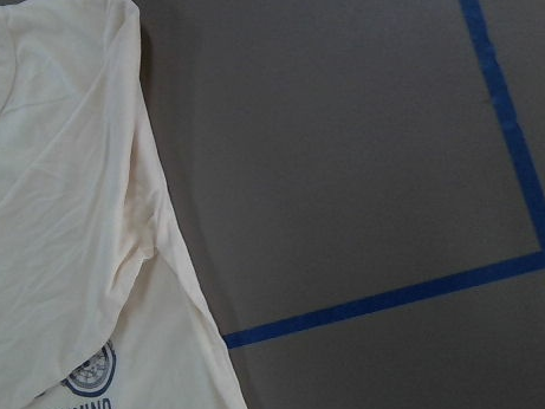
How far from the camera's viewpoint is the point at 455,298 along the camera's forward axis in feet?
1.07

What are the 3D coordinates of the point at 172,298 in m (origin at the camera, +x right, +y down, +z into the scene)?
(-0.066, 0.062, 0.356)

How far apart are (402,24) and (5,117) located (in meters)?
0.30

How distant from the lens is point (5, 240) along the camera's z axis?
413 millimetres

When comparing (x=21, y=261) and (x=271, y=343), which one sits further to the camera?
(x=21, y=261)

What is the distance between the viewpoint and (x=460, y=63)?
0.33 m

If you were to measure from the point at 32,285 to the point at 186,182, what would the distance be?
0.481ft

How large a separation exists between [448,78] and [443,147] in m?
0.04

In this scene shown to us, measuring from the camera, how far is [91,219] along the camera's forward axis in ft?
1.29

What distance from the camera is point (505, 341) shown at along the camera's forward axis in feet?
1.04

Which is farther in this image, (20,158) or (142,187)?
(20,158)

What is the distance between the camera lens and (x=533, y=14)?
0.32m

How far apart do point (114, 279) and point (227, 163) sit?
10.9cm

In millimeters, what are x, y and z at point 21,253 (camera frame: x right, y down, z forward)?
(-191, 37, 409)

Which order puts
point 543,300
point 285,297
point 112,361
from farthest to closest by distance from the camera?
point 112,361, point 285,297, point 543,300

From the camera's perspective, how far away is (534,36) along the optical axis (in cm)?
31.8

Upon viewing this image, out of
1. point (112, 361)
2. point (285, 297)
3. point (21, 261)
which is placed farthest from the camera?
point (21, 261)

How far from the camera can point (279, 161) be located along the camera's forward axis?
358 millimetres

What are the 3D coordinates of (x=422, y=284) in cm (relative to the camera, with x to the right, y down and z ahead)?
(9.0, 4.8, 33.1)

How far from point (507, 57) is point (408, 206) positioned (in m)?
0.10

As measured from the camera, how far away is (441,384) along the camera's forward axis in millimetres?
326

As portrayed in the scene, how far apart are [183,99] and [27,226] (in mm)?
156

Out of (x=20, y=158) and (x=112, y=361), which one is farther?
(x=20, y=158)
